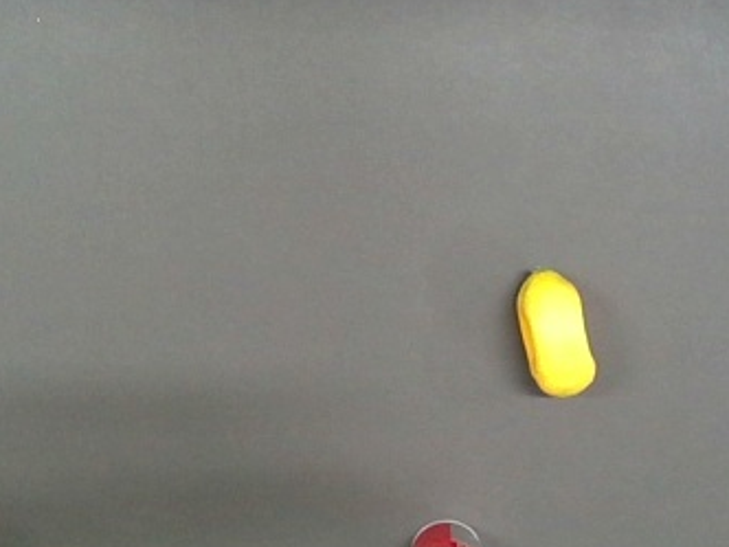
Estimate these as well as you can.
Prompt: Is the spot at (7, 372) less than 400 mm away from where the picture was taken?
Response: no

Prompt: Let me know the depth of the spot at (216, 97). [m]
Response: approximately 0.581 m

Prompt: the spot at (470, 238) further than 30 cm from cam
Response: yes

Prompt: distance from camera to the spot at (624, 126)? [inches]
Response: approximately 22.5 in

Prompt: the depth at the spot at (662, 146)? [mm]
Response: approximately 573 mm

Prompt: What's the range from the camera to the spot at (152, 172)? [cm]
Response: approximately 58.9 cm

